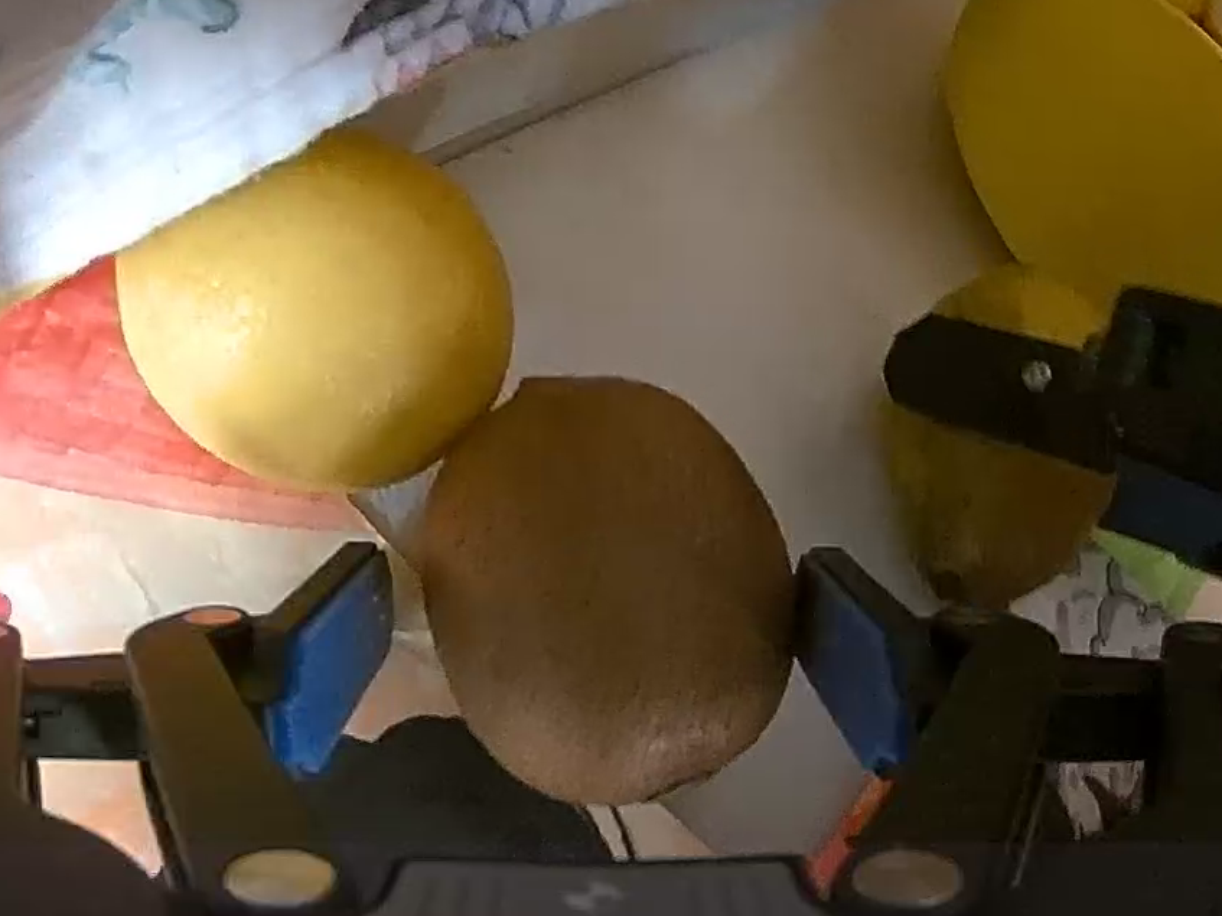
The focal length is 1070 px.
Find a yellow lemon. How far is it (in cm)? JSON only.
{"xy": [323, 319], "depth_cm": 13.9}
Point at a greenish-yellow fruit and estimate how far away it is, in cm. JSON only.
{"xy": [997, 521], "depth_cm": 18.6}
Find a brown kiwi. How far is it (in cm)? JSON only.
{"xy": [603, 567], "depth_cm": 12.4}
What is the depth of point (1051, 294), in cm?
20.1
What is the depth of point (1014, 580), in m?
0.191
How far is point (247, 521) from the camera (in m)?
0.160
